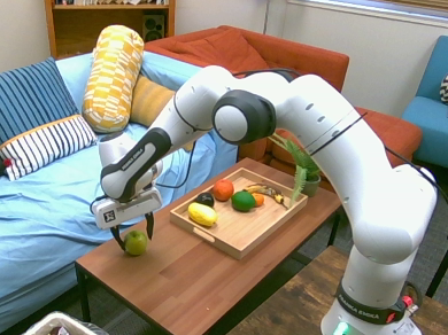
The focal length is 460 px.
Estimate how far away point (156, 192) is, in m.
1.310
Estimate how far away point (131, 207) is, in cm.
130.2
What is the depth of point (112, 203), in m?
1.272
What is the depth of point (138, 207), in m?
1.311
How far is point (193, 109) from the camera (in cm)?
94.8
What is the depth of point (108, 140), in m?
1.185
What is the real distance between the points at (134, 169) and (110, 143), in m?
0.161
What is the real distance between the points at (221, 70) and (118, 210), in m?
0.527
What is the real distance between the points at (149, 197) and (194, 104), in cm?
43.2
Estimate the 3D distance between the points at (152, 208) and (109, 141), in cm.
25.0
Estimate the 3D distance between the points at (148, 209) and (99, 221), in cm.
14.9
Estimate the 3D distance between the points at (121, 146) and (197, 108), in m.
0.304
